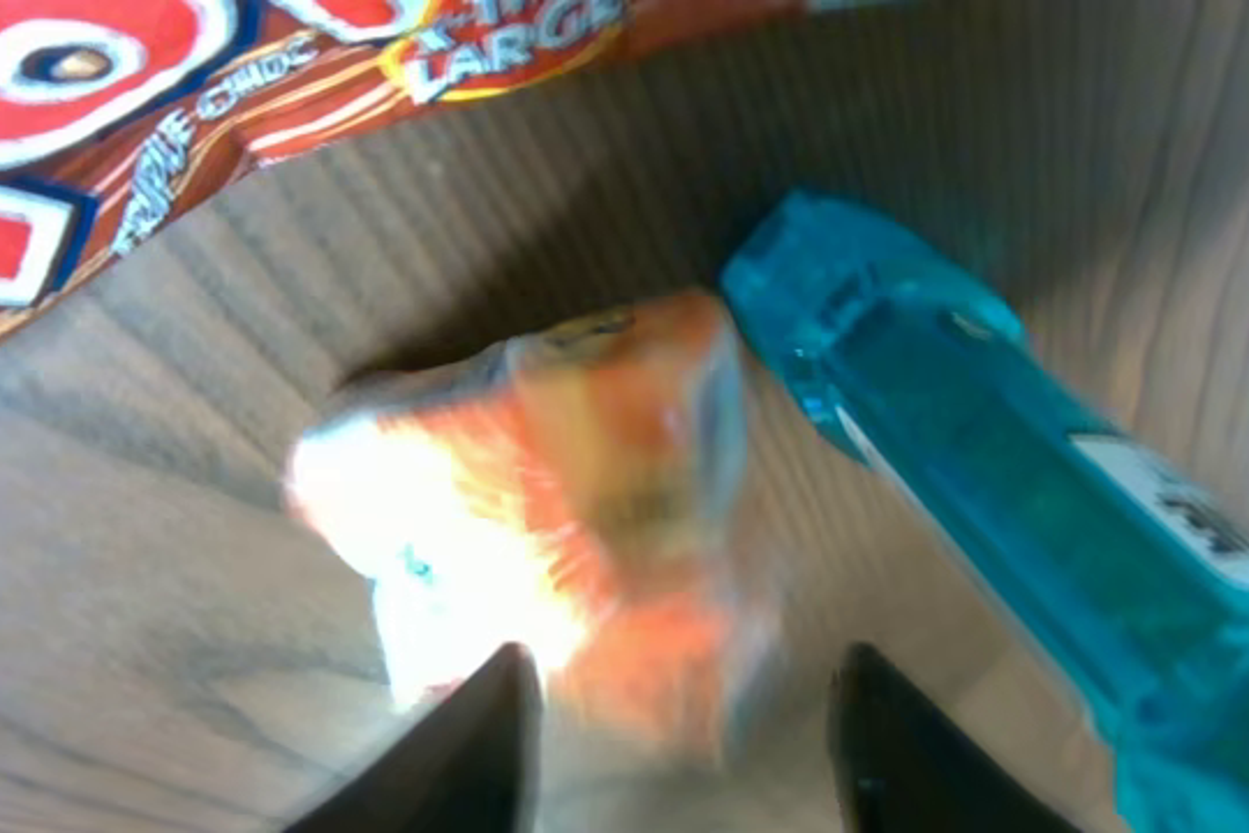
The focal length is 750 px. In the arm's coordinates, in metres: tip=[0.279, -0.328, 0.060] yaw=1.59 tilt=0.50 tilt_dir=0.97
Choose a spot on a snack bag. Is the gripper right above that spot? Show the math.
Snack bag: pixel (479, 447)
Spot straight below the gripper: (596, 524)
Offset right in the picture ≈ -0.014 m
Offset up in the picture ≈ 0.011 m
Picture right, in the arm's axes = (cos(yaw), sin(yaw)) = (cos(1.59), sin(1.59)) = (-0.019, 1.000)
Picture up, in the arm's axes = (-sin(yaw), cos(yaw)) = (-1.000, -0.019)
Move = offset right * picture right + offset up * picture up = -0.014 * (-0.019, 1.000) + 0.011 * (-1.000, -0.019) = (-0.011, -0.014) m
New position = tip + move = (0.279, -0.328) + (-0.011, -0.014) = (0.268, -0.342) m
Length of the move = sqrt((-0.011)^2 + (-0.014)^2) = 0.018 m
Lined up (within 0.02 m)? 0.018 < 0.02, so yes
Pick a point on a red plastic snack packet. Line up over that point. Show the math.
Red plastic snack packet: pixel (114, 105)
Spot straight below the gripper: (596, 524)
Offset right in the picture ≈ -0.040 m
Offset up in the picture ≈ 0.061 m
Picture right, in the arm's axes = (cos(yaw), sin(yaw)) = (cos(1.59), sin(1.59)) = (-0.019, 1.000)
Picture up, in the arm's axes = (-sin(yaw), cos(yaw)) = (-1.000, -0.019)
Move = offset right * picture right + offset up * picture up = -0.040 * (-0.019, 1.000) + 0.061 * (-1.000, -0.019) = (-0.060, -0.041) m
New position = tip + move = (0.279, -0.328) + (-0.060, -0.041) = (0.219, -0.369) m
Length of the move = sqrt((-0.060)^2 + (-0.041)^2) = 0.073 m
Lined up already (within 0.02 m)? 0.073 >= 0.02, so no
